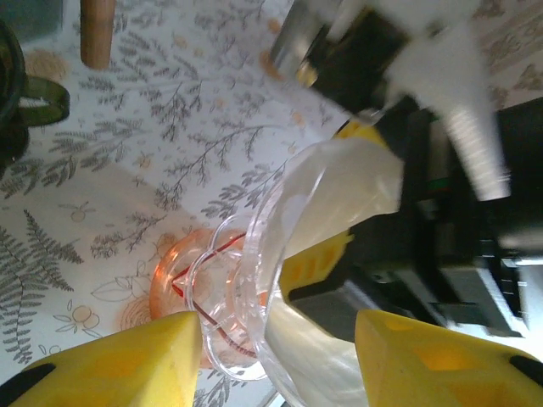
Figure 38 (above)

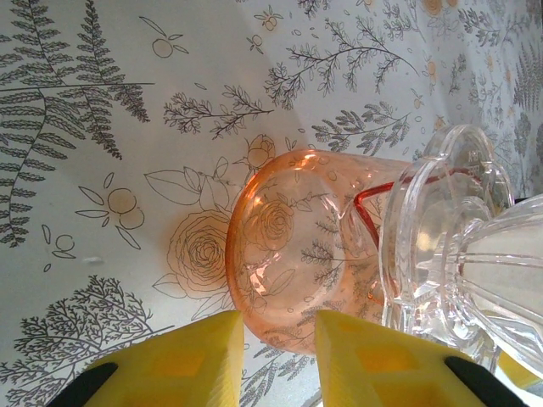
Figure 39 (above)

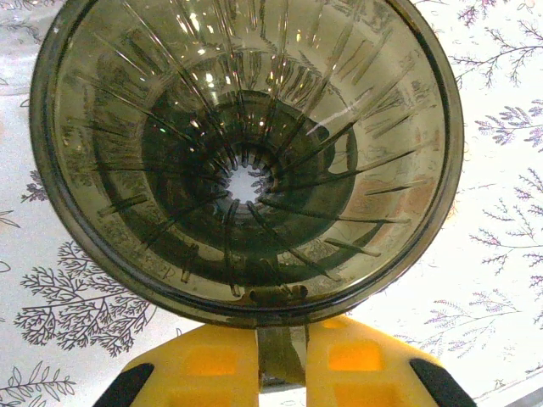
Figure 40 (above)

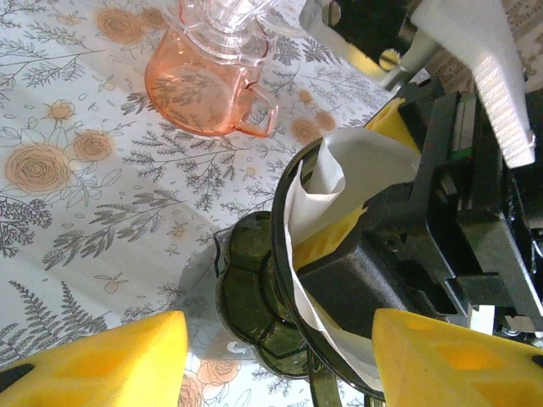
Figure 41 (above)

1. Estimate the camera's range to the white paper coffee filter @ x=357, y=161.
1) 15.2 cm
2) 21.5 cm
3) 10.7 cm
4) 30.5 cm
1
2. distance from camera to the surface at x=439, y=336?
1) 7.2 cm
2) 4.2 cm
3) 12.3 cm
1
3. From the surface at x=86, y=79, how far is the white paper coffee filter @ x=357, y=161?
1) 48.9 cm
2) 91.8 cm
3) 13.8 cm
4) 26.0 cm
4
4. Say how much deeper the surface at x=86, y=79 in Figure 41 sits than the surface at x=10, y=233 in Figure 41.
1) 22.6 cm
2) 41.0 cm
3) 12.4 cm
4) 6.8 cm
4
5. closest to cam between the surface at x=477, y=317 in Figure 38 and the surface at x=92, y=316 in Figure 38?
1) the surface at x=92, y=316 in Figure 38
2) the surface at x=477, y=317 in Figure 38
2
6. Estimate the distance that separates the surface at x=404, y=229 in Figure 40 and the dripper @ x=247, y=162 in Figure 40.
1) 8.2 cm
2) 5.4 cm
1
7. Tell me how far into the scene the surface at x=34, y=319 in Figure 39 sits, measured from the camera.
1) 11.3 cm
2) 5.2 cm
1
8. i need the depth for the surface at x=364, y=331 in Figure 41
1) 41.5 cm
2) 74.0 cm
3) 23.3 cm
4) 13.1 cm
4
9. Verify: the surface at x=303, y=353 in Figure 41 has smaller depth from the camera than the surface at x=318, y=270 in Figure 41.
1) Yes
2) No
2
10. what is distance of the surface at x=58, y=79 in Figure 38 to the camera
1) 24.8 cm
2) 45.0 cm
1
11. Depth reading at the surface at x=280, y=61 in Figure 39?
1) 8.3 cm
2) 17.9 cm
2
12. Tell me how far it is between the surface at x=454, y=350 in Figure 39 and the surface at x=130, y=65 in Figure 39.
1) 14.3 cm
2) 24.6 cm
1
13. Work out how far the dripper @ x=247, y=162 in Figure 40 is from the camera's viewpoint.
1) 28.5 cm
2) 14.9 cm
2
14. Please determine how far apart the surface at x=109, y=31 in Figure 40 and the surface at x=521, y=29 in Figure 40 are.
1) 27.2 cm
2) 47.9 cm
1
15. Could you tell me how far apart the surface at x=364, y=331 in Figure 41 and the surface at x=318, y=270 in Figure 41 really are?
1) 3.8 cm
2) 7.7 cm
1
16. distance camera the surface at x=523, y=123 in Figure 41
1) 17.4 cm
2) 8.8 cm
2
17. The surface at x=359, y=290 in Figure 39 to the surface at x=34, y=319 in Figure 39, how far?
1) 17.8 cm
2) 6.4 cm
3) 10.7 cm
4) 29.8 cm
1
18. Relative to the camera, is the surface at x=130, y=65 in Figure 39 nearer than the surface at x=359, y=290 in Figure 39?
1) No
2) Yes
2
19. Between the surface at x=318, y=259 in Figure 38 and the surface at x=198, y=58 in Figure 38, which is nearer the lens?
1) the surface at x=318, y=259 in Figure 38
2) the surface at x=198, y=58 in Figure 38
1
